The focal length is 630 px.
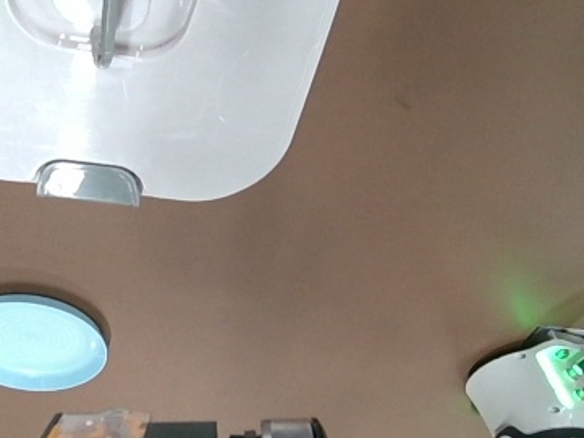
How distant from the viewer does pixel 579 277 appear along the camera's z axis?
2.519 feet

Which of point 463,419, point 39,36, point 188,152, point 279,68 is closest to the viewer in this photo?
point 39,36

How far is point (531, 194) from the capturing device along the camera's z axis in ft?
2.169

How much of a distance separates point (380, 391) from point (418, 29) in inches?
22.13

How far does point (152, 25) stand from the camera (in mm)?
323

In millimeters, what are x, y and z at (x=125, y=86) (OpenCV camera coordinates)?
(-93, -74, 343)

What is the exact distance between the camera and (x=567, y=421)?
77.7 centimetres

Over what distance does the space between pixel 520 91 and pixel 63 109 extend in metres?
0.396

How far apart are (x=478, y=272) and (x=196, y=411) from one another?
0.442 metres

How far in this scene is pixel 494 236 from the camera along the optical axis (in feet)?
2.293

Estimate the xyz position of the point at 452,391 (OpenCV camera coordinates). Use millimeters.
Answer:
(231, 253, 930)

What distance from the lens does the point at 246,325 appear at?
2.498 feet

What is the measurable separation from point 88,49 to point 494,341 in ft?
2.251

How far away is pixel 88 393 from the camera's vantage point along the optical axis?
2.734ft

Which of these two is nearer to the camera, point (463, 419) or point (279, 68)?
point (279, 68)

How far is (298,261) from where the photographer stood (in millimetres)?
690

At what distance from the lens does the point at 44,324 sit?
707mm

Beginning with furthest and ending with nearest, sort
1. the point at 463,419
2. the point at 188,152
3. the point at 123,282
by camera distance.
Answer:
1. the point at 463,419
2. the point at 123,282
3. the point at 188,152

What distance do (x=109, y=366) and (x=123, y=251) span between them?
0.222 meters

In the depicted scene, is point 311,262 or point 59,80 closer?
point 59,80

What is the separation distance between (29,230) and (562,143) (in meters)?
0.523

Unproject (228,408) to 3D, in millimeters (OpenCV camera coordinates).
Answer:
(-93, 276, 896)

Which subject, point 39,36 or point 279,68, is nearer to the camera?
point 39,36
